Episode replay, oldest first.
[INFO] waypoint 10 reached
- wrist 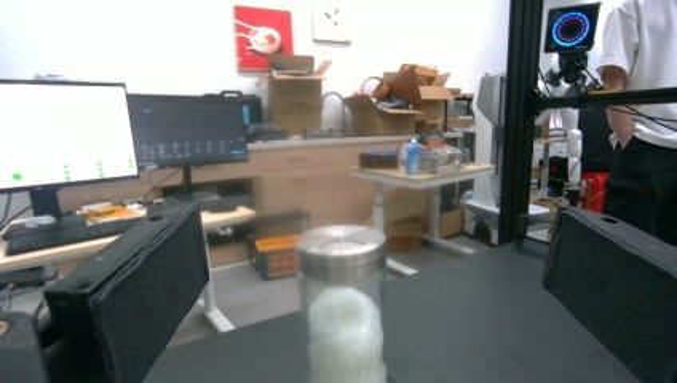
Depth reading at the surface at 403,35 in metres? 3.59m
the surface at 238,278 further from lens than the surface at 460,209 no
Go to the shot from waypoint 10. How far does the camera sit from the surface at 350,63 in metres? 3.36m
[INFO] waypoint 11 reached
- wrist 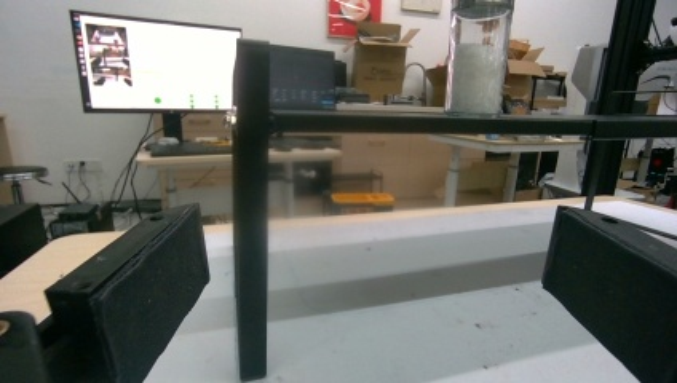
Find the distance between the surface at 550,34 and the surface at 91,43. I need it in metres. 4.07m
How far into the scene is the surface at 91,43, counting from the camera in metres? 1.25m
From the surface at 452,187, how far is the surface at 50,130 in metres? 3.00m
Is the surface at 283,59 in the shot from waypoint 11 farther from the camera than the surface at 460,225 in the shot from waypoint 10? no
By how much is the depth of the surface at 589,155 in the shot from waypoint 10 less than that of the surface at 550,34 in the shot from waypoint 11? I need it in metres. 0.50m
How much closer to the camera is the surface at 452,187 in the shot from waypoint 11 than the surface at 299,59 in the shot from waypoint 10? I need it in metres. 0.46m
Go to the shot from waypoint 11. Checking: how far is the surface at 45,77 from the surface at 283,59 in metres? 2.03m
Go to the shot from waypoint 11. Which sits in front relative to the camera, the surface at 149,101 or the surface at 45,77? the surface at 149,101
